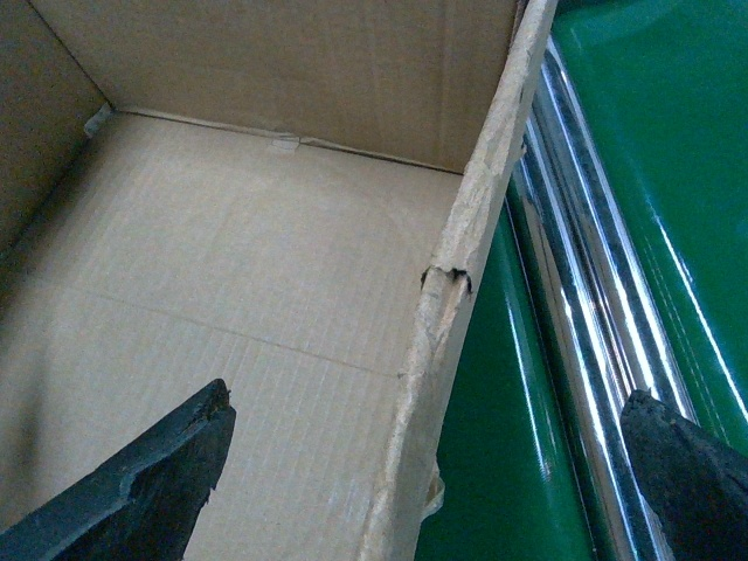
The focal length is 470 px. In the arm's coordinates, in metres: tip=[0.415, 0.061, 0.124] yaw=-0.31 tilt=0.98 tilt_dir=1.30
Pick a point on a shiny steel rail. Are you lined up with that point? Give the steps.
Shiny steel rail: pixel (579, 339)
Where the gripper would land if it went straight down: (422, 393)
Error right in the image ≈ 0.102 m
Error up in the image ≈ 0.077 m
Image right, in the arm's axes = (cos(yaw), sin(yaw)) = (cos(-0.31), sin(-0.31)) = (0.952, -0.305)
Image up, in the arm's axes = (-sin(yaw), cos(yaw)) = (0.305, 0.952)
Move = error right * image right + error up * image up = 0.102 * (0.952, -0.305) + 0.077 * (0.305, 0.952) = (0.121, 0.042) m
Target = tip + move = (0.415, 0.061) + (0.121, 0.042) = (0.536, 0.103) m
Distance to move = sqrt(0.121^2 + 0.042^2) = 0.128 m
Lined up (within 0.02 m)? 0.128 >= 0.02, so no
